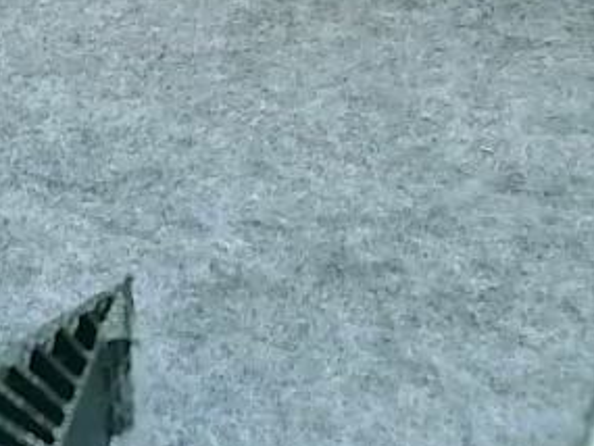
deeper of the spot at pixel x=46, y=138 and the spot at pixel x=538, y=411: the spot at pixel x=46, y=138
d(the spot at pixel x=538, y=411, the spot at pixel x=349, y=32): 4.4 in
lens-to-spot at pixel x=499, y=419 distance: 7.7 in
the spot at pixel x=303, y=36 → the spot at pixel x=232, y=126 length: 1.4 in
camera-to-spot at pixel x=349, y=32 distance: 10.1 in
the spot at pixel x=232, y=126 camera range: 9.3 in
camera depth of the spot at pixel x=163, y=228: 8.6 in
